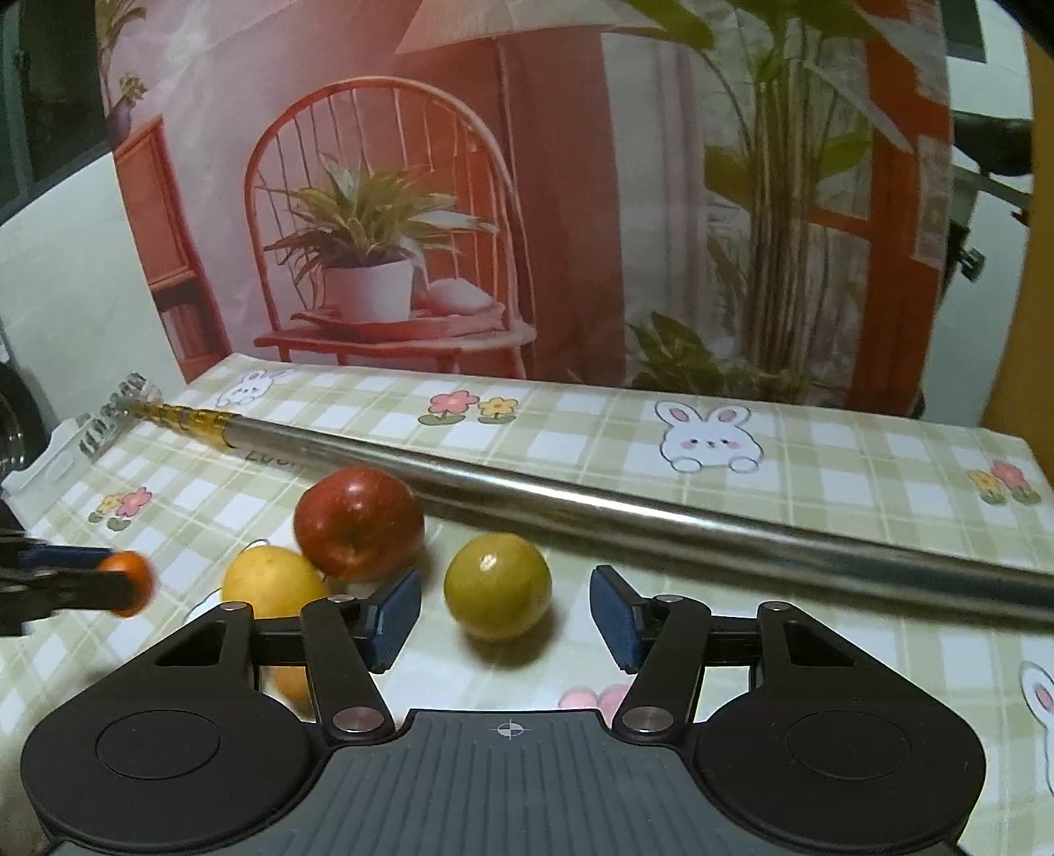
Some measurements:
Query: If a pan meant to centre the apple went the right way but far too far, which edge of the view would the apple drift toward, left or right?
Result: Right.
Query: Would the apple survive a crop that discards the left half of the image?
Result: No.
